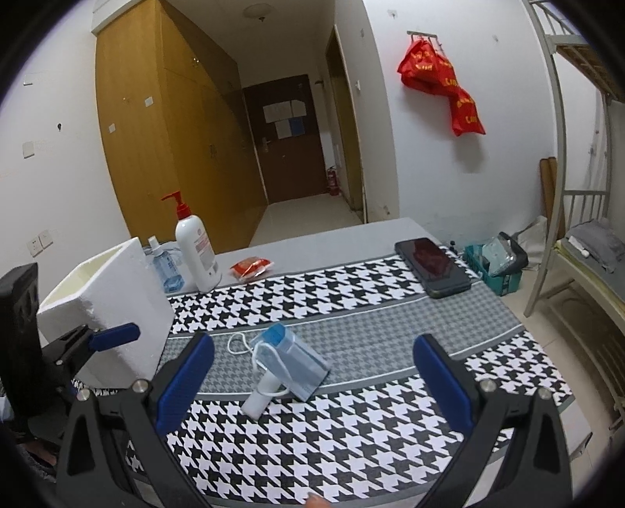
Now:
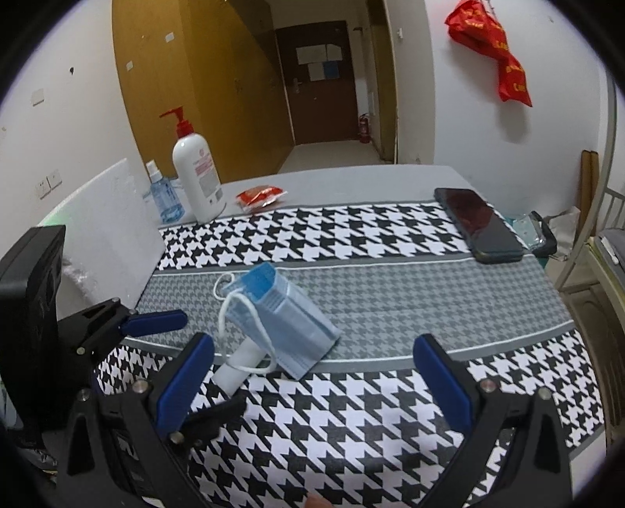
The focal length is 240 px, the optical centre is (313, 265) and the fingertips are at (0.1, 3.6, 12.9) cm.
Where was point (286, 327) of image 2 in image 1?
[295, 363]
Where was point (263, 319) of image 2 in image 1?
[282, 357]
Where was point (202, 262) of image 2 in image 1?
[212, 325]
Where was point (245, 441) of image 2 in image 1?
[273, 449]
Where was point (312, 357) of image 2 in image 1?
[313, 384]
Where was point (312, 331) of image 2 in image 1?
[312, 365]
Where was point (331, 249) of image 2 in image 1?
[315, 307]
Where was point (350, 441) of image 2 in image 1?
[349, 436]
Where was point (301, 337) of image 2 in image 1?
[306, 369]
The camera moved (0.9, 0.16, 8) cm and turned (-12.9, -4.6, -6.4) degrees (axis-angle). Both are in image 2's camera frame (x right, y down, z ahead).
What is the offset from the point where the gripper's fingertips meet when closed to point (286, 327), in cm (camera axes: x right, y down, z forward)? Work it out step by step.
In image 1: (295, 363)
Lens distortion: too large to triangulate
Estimated depth ~ 13.4 cm
Right of the camera = (x - centre x) * depth / focal length = (286 - 313) * 13.4 / 240 = -1.5 cm
Down from the camera = (y - centre y) * depth / focal length = (327 - 265) * 13.4 / 240 = 3.5 cm
From the fingertips = (right, down, depth) - fingertips = (-1.5, 3.5, 13.4) - (0.1, 3.6, 12.9) = (-1.6, -0.1, 0.5) cm
If I closed now, would that point be between the fingertips? yes
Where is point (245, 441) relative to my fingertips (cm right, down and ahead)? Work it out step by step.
In image 1: (273, 449)
Lens distortion: too large to triangulate
Estimated depth ~ 12.9 cm
Right of the camera ~ -4.7 cm
Down from the camera ~ 12.2 cm
From the fingertips = (right, down, depth) - fingertips = (-4.7, 12.2, 12.9) - (0.1, 3.6, 12.9) = (-4.8, 8.6, 0.0) cm
If I closed now, would that point be between the fingertips? no
